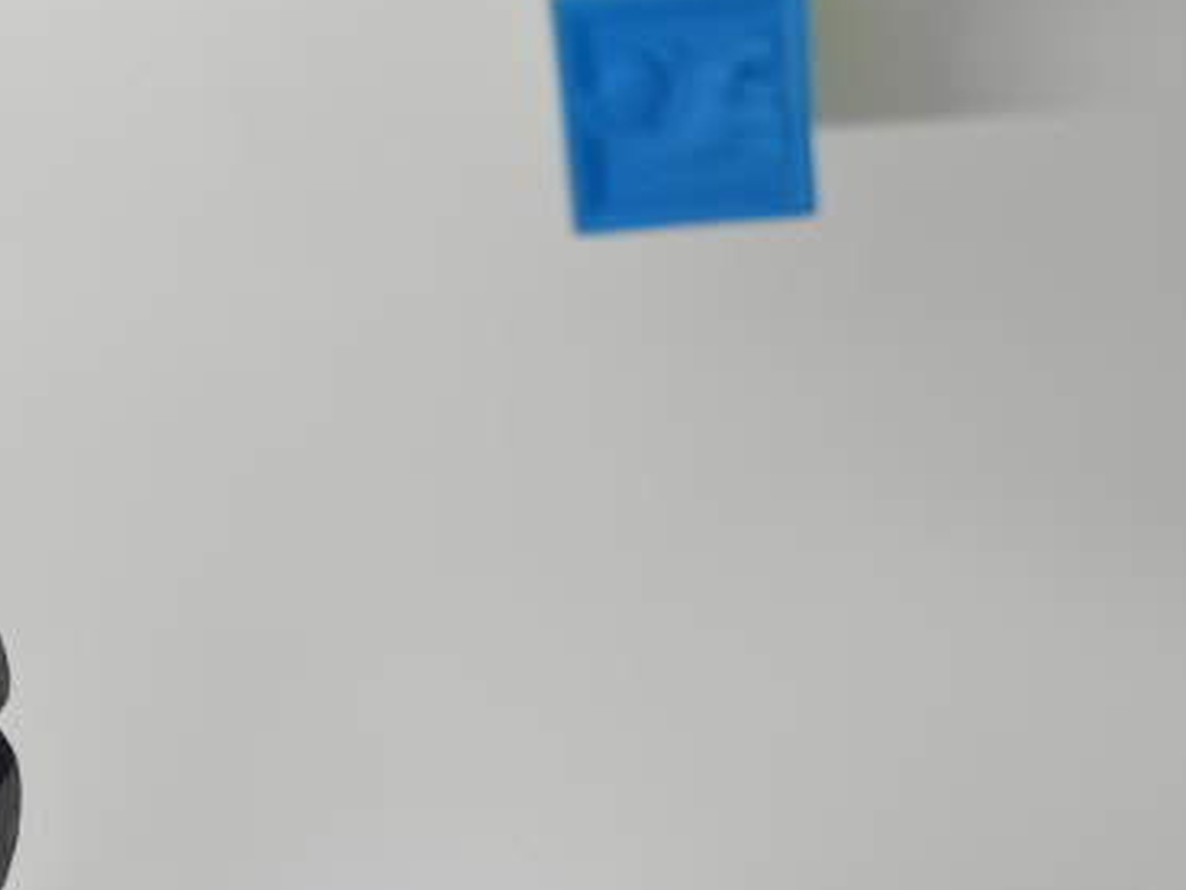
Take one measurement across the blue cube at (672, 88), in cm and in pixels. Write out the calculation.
Actual size ~ 5.2 cm
Opposite edges: (563, 97), (807, 77)
Size in pixels = sqrt((807 - 563)**2 + (97 - 77)**2) = 245 px
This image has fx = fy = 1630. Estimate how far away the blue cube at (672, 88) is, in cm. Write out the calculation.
Distance from the camera = focal length * actual size / size in pixels = 1630 * 5.2 / 245 = 34.6 cm
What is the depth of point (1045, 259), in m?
0.46
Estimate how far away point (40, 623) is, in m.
0.49
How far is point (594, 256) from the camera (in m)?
0.46
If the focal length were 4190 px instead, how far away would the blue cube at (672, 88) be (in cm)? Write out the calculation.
Distance from the camera = focal length * actual size / size in pixels = 4190 * 5.2 / 245 = 88.9 cm
